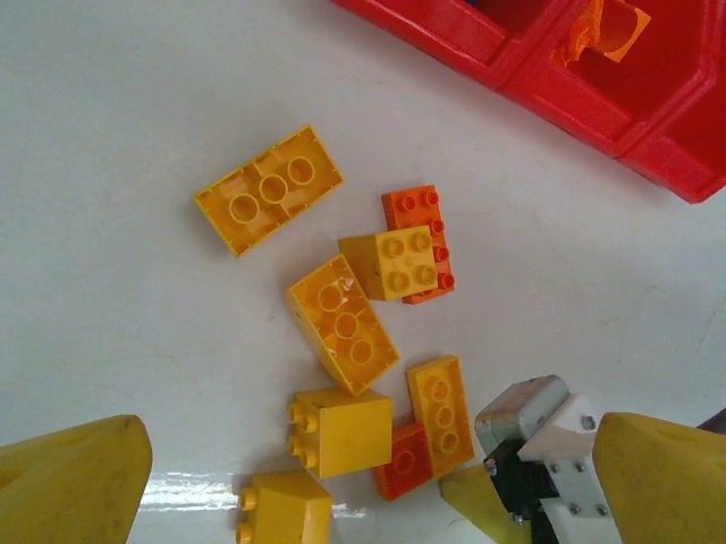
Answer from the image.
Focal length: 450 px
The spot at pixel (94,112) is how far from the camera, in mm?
181 mm
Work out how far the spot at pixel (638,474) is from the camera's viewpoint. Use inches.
3.2 in
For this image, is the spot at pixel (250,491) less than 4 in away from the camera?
no
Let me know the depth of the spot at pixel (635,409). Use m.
0.376 m
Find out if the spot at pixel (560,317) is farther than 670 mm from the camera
no
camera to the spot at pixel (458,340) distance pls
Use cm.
27.7 cm
